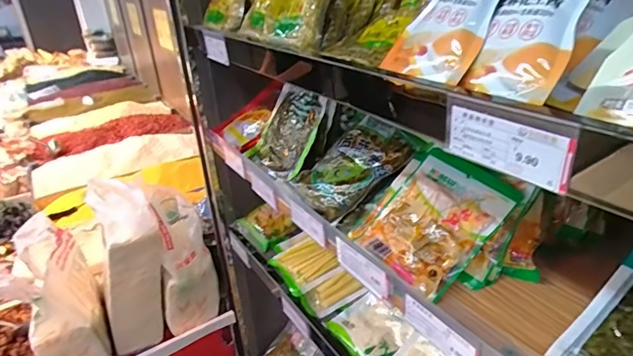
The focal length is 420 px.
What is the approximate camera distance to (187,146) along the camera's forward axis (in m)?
2.284

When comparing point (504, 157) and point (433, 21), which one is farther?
point (433, 21)

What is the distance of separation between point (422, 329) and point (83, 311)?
853 mm

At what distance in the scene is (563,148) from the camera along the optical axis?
26.5 cm

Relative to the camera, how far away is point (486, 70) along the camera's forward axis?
337 millimetres

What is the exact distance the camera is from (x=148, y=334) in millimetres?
1099

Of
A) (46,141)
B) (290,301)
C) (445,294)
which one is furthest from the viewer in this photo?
(46,141)

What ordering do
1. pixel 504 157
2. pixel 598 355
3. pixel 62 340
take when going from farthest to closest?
pixel 62 340, pixel 598 355, pixel 504 157

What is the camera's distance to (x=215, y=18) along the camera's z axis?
776mm

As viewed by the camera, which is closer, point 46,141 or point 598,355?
point 598,355

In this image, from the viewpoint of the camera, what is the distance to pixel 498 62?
0.329 m

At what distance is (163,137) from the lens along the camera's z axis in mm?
2258

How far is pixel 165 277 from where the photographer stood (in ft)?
3.490

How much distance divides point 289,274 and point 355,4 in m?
0.511

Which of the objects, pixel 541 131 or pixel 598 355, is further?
pixel 598 355

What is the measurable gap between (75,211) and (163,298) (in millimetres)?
742

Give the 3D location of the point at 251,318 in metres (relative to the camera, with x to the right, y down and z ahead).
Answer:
(-0.192, 0.418, 1.259)

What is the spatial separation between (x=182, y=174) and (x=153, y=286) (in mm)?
665

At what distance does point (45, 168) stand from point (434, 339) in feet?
7.471

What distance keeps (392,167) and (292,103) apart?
0.255 meters

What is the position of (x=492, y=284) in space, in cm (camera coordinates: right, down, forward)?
(20.4, 12.4, 49.0)

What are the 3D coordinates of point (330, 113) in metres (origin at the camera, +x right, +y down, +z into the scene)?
(0.023, -0.110, 0.724)

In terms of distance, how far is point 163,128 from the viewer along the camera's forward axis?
8.254 feet
